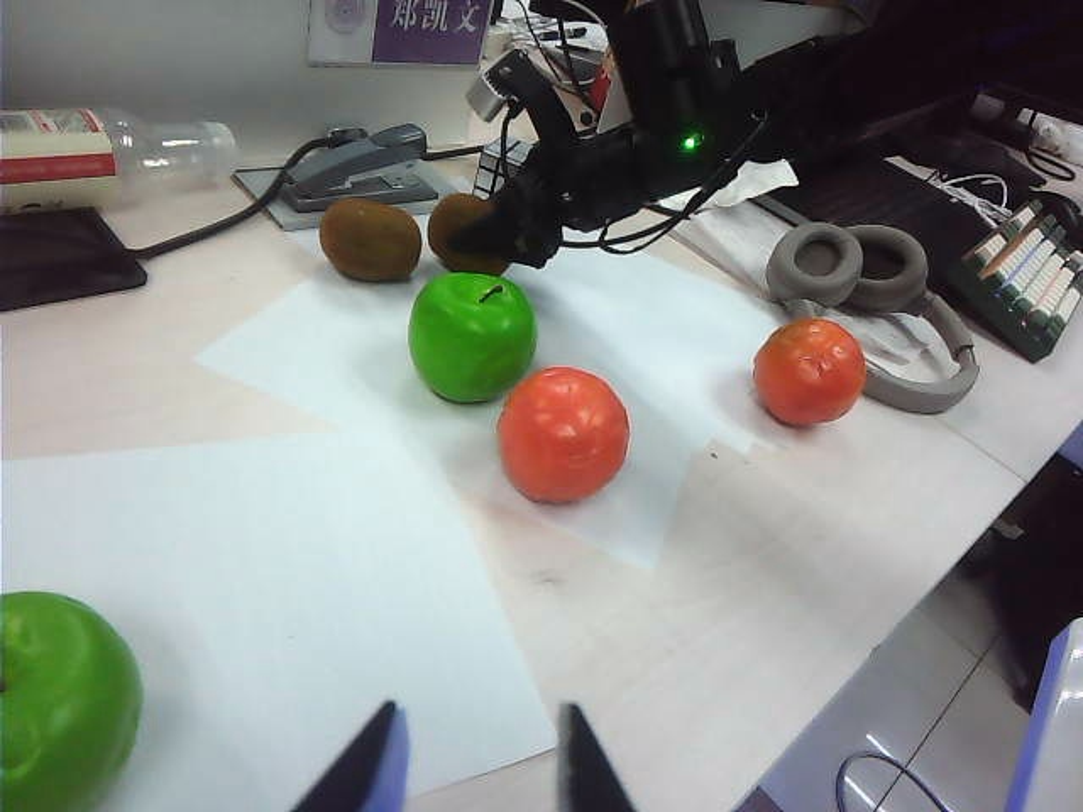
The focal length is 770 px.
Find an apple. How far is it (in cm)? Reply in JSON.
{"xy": [471, 320], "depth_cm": 45.1}
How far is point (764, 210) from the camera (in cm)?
87.9
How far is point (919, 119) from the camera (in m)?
1.200
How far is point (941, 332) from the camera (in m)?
0.716
